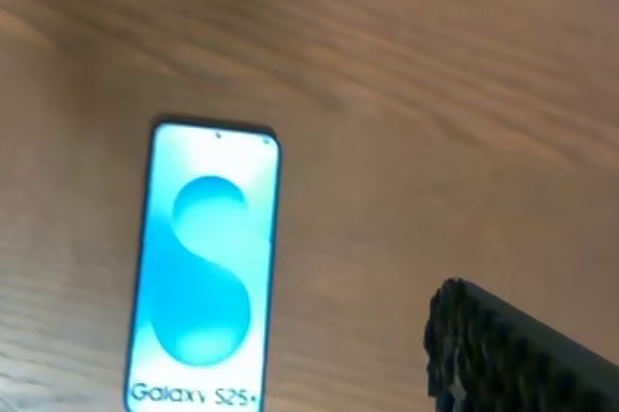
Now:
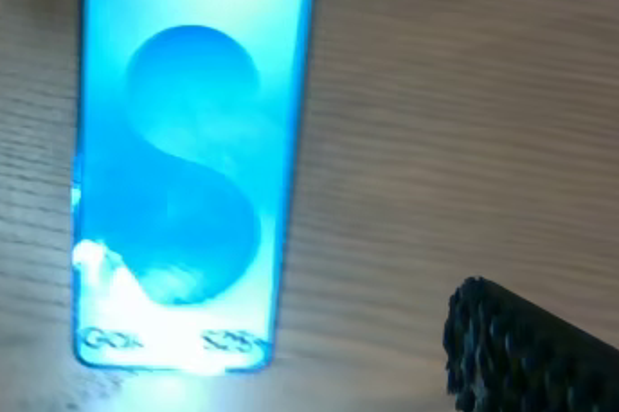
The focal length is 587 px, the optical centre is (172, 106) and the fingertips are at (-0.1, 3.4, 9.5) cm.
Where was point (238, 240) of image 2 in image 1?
[239, 319]
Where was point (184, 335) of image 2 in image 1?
[203, 391]
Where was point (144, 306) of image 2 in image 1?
[177, 367]
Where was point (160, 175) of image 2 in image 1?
[192, 270]
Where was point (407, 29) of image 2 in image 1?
[333, 186]
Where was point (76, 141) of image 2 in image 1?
[139, 244]
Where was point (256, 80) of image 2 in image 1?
[248, 211]
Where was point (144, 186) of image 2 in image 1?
[183, 277]
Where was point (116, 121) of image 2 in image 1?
[166, 233]
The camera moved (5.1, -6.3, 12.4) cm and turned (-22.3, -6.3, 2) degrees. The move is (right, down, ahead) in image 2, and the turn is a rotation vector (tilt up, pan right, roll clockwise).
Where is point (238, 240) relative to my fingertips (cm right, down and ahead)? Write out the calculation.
Match in image 1: (239, 319)
Lens distortion: small
Without the rotation = (239, 319) rotated by (22.3, 6.3, -2) degrees = (303, 80)
Parallax in y = 80 - 240 = -160 px
Pixels from centre = 80 - 106 = -26 px
Depth = (focal length · move down - pixels from centre · move ahead) / parallax = (587 · (-6.3) - (-26) · 12.4) / (-160) = (-3698.1 - (-322.4)) / (-160) = -3375.7 / (-160) = 21.1 cm
Right of the camera = (x - centre x) · depth / focal length = (238 - 172) · 21.1 / 587 = 2.4 cm
Down from the camera = (y - centre y) · depth / focal length = (240 - 106) · 21.1 / 587 = 4.8 cm
From the fingertips = (right, down, depth) - fingertips = (2.4, 4.8, 21.1) - (-0.1, 3.4, 9.5) = (2.5, 1.4, 11.6) cm
Would closing now pinch that exact spot? no
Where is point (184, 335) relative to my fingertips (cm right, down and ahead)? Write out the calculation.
Match in image 1: (203, 391)
Lens distortion: small
Without the rotation = (203, 391) rotated by (22.3, 6.3, -2) degrees = (268, 142)
Parallax in y = 142 - 335 = -193 px
Pixels from centre = 142 - 106 = 36 px
Depth = (focal length · move down - pixels from centre · move ahead) / parallax = (587 · (-6.3) - 36 · 12.4) / (-193) = (-3698.1 - 446.4) / (-193) = -4144.5 / (-193) = 21.5 cm
Right of the camera = (x - centre x) · depth / focal length = (184 - 172) · 21.5 / 587 = 0.4 cm
Down from the camera = (y - centre y) · depth / focal length = (335 - 106) · 21.5 / 587 = 8.4 cm
From the fingertips = (right, down, depth) - fingertips = (0.4, 8.4, 21.5) - (-0.1, 3.4, 9.5) = (0.5, 5.0, 12.0) cm
Would closing now pinch that exact spot? no
